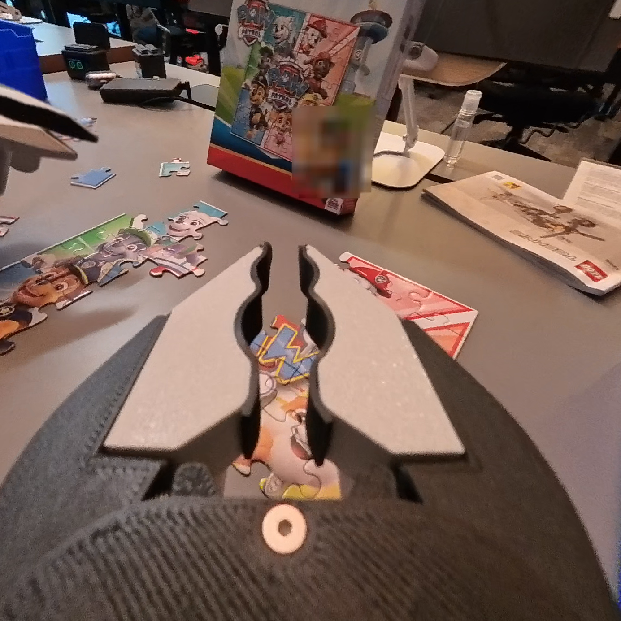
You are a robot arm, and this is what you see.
Question: Between the grey table at pixel (520,324) and the shield emblem at pixel (282,352), which is nearer the lens?
Answer: the shield emblem

Question: how far the point at (409,345) from the grey table at pixel (520,324)
[mm]
Answer: 234 millimetres

Question: how far away is the point at (259,482) from the shield emblem at pixel (282,352)
[mm]
Answer: 81 millimetres

